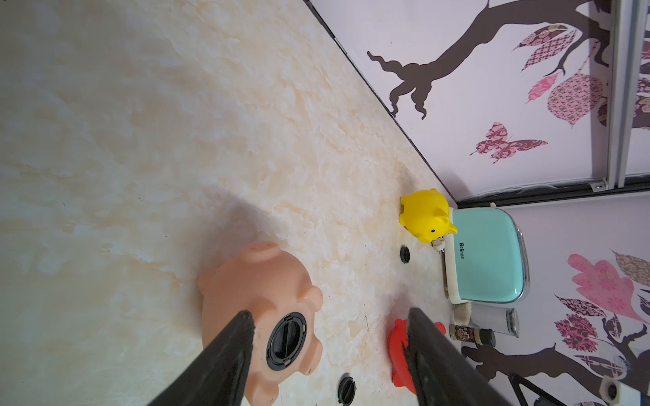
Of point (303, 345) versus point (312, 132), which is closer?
point (303, 345)

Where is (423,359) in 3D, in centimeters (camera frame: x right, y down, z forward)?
(3.4, 5.4, 8.0)

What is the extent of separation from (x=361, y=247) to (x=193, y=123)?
0.331m

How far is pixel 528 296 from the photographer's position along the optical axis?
0.724 m

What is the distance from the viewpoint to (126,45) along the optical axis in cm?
22.5

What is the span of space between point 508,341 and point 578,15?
0.803m

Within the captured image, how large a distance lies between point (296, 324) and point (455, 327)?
66.4 centimetres

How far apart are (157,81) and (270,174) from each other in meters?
0.153

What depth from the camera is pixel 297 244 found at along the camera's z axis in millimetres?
335

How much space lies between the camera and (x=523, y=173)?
2.543 feet

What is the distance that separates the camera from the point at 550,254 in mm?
726

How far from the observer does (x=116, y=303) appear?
0.193 m

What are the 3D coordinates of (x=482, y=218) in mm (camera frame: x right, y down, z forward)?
(459, 64, 672)

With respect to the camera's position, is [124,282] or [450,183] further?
[450,183]

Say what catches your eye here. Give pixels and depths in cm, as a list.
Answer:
- red piggy bank (397, 351): 42.5 cm
- peach-pink piggy bank (260, 291): 18.3 cm

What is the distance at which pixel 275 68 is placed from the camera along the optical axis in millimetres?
355

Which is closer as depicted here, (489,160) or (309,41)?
(309,41)

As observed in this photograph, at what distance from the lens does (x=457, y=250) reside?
691 millimetres
